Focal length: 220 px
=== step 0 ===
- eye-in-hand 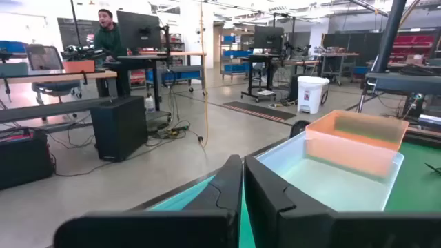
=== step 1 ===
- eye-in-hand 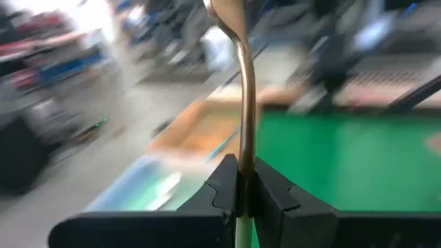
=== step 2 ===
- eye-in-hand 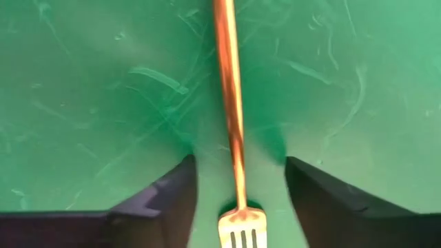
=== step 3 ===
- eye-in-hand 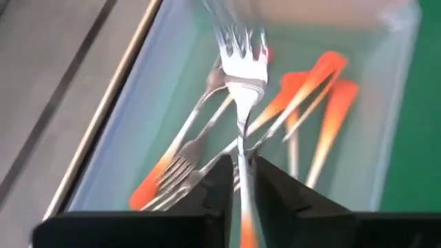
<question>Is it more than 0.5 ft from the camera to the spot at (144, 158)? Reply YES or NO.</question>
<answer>YES.</answer>
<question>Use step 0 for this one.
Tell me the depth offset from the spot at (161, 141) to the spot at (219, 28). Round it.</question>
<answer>10 ft.</answer>
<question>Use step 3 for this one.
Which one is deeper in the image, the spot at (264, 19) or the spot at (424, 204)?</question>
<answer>The spot at (264, 19).</answer>
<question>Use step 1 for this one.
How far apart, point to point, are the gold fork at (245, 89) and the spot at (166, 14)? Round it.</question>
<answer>15 ft.</answer>
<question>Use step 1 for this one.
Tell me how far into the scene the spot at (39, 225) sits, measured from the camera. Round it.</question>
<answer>5 ft.</answer>
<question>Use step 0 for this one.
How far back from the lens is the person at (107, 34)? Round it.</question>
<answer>9 ft.</answer>
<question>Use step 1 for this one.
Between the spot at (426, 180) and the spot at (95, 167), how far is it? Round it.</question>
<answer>8 ft.</answer>
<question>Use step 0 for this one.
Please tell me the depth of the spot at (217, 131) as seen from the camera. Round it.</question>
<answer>10 ft.</answer>
